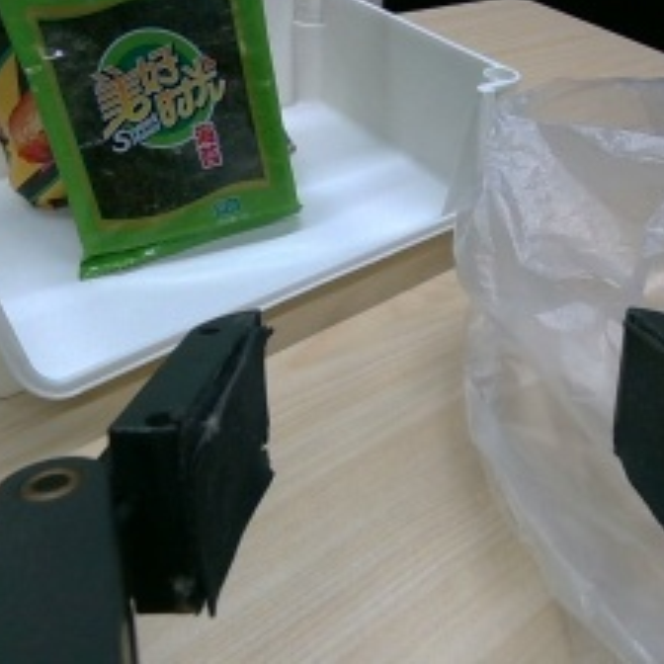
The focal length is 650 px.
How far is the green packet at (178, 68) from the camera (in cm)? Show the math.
True span ≈ 10.2 cm
Edge pixels: (43, 113), (266, 40)
Apparent span = sqrt((266 - 43)^2 + (113 - 40)^2) = 235 px
Distance from the camera = focal length * true span / apparent span = 650 * 10.2 / 235 = 28.2 cm
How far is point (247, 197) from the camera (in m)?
0.32
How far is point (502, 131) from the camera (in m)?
0.23
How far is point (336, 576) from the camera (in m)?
0.21
